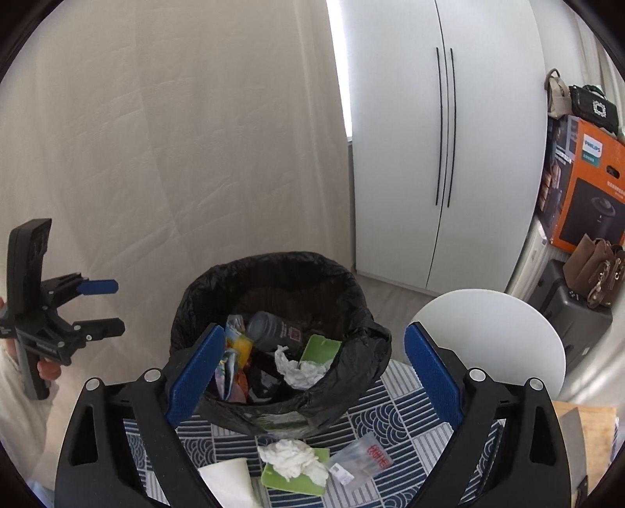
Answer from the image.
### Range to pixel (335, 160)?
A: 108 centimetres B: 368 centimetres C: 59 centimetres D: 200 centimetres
A: 108 centimetres

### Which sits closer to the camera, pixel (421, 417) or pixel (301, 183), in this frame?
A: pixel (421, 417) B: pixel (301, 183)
A: pixel (421, 417)

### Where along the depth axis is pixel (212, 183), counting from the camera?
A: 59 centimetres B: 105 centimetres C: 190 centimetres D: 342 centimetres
A: 59 centimetres

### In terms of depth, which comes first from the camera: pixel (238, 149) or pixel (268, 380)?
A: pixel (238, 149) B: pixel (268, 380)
B: pixel (268, 380)

